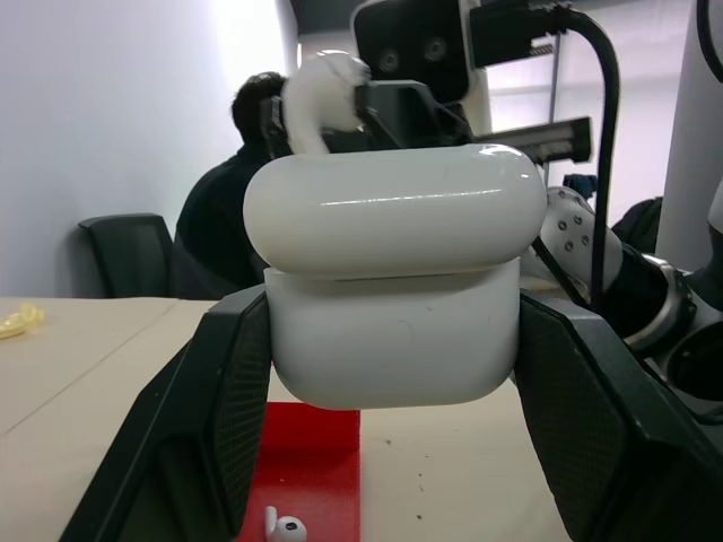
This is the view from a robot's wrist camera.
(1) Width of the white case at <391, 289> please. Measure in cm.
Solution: around 4.9 cm
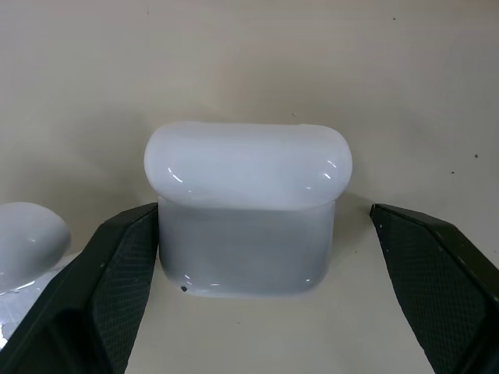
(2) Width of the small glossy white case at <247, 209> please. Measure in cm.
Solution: around 4.6 cm
